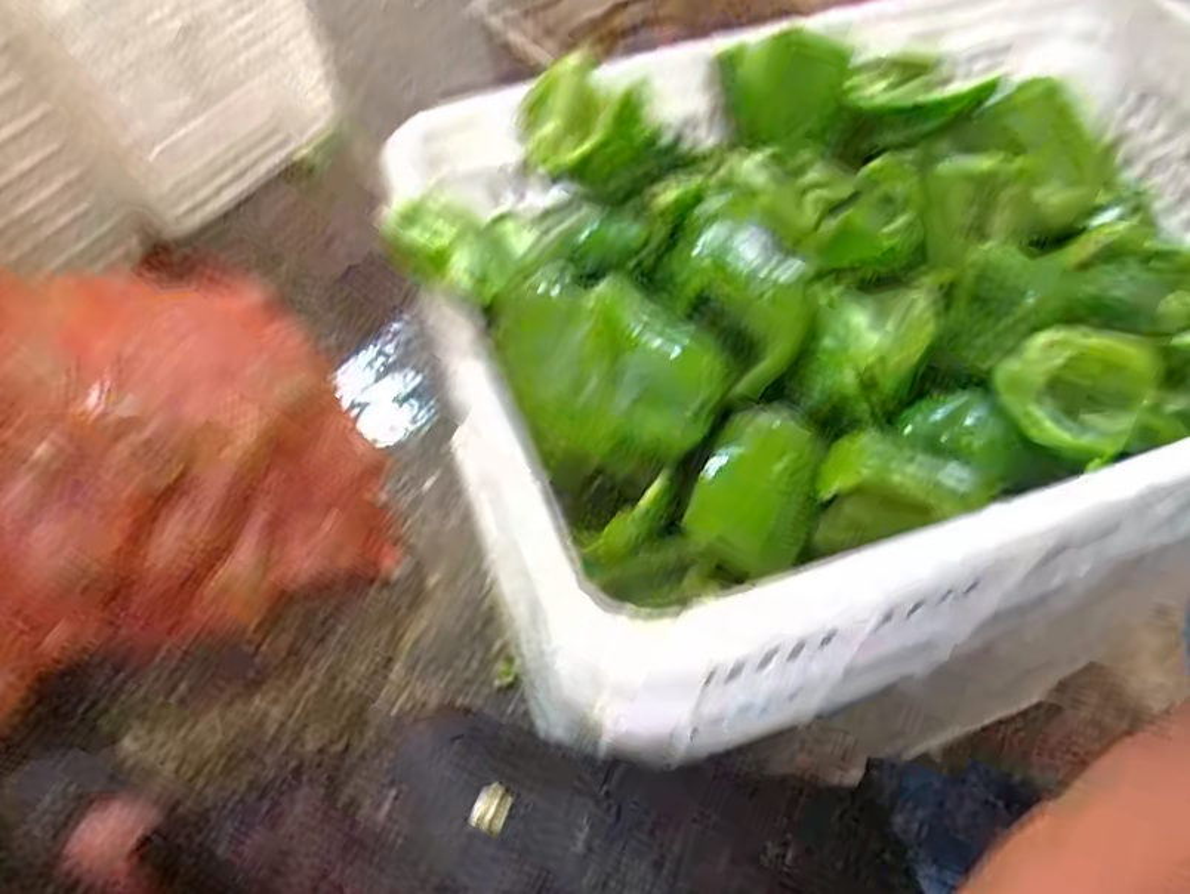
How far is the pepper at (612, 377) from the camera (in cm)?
39.5
